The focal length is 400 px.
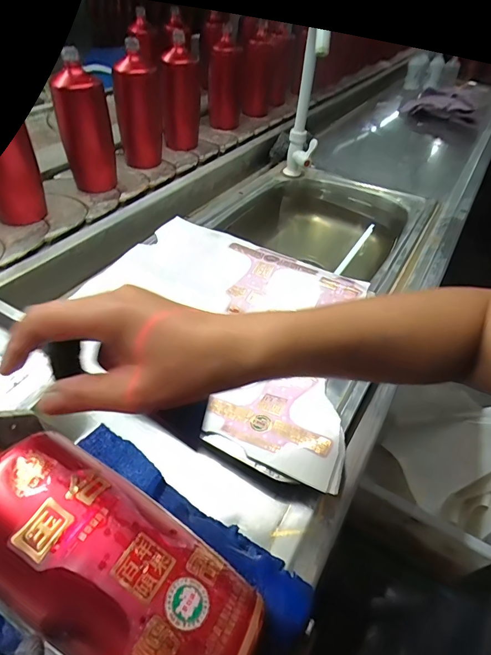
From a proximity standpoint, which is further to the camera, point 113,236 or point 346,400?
point 113,236

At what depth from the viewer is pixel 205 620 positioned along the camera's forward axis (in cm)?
19.9

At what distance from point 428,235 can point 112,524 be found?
2.337 ft

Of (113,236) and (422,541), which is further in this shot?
(422,541)

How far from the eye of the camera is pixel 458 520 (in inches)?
34.79

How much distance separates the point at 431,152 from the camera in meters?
1.27

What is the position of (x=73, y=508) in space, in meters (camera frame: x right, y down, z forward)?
(-0.091, 0.096, 0.213)

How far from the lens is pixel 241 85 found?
1071 mm

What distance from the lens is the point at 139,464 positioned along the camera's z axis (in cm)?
36.9

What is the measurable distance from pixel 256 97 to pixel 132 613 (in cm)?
116.2

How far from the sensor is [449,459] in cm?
83.4

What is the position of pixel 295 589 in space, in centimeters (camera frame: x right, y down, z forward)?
(3.3, 17.3, 26.6)

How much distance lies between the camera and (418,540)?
0.88 metres

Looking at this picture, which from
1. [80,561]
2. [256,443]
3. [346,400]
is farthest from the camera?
[346,400]

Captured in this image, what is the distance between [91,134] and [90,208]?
5.13 inches

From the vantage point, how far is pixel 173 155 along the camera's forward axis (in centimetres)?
88.1

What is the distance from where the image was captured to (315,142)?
852 mm

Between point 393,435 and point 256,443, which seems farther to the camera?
point 393,435

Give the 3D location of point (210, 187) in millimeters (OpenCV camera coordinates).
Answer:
(-79, -314, 903)

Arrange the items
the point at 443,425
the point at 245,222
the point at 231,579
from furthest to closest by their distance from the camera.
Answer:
the point at 245,222 > the point at 443,425 > the point at 231,579

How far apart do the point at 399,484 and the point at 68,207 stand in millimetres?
849

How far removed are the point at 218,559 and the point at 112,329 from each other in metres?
0.15

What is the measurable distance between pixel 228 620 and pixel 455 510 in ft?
2.91
